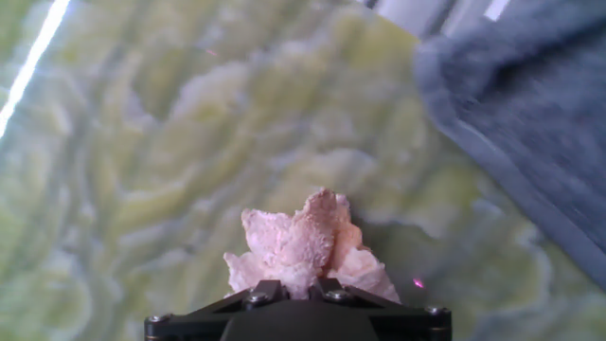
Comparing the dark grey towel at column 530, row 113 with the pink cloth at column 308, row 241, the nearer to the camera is the pink cloth.
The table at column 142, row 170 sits 275 millimeters from the camera.
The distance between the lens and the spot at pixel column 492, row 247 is 265 millimeters.
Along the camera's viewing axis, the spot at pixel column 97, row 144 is 275 millimeters out.
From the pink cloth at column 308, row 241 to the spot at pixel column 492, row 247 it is 138 millimeters.
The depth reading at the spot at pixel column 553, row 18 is 234 millimeters.
